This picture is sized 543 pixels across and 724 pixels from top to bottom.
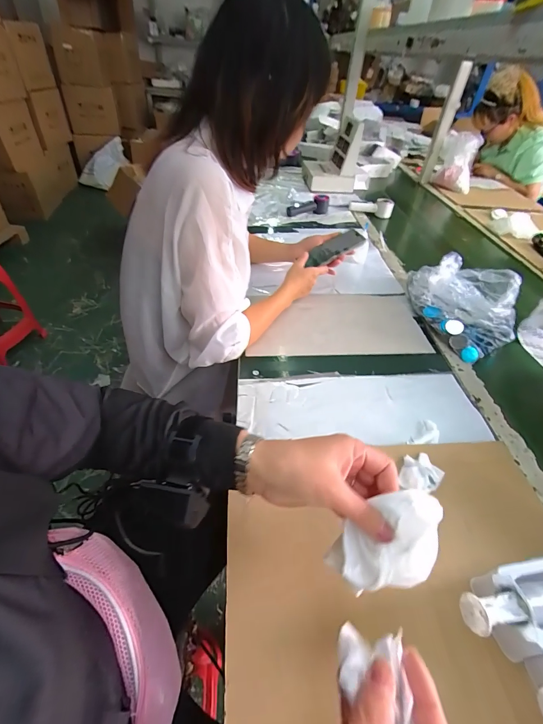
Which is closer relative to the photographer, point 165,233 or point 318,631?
point 318,631

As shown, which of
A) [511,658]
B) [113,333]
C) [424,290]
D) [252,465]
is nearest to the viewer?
[252,465]

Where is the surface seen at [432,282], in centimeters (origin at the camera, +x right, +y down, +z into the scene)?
(36.4, -18.0, 75.3)

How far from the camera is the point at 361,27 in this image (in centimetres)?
127.8

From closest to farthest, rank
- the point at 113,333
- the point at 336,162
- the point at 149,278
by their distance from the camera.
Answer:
the point at 149,278, the point at 336,162, the point at 113,333

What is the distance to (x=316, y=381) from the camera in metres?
0.592

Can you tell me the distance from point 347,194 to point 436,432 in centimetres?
115.6

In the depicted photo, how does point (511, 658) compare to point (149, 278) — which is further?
point (149, 278)

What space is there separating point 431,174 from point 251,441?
1.812 metres

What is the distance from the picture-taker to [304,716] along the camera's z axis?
0.268m

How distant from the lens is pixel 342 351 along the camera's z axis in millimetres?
654

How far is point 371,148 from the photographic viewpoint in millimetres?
1721

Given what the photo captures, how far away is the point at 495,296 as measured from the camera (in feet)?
2.305

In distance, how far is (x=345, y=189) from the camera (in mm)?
1353

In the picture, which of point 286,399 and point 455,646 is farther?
point 286,399

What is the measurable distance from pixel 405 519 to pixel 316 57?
62.1 centimetres

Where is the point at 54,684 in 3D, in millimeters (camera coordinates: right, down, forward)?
(-119, 176, 180)

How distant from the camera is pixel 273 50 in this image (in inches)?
21.13

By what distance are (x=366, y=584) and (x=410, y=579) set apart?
0.034 meters

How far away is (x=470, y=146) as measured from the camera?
1.421 m

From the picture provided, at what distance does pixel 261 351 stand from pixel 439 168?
159.2 cm

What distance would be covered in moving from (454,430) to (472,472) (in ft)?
0.255

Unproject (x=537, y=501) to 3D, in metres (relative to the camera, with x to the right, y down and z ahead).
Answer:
(0.355, 0.187, 0.445)
